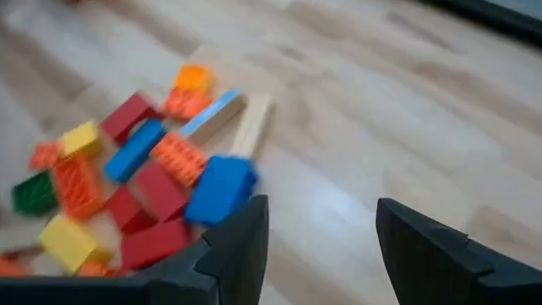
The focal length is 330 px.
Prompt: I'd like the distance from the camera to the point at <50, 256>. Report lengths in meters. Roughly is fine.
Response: Roughly 0.34 m.

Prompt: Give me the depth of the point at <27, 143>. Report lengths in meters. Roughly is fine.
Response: Roughly 0.42 m.

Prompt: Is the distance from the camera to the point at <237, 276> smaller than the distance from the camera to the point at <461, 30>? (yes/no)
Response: Yes.

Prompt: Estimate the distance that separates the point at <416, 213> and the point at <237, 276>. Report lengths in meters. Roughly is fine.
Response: Roughly 0.05 m.

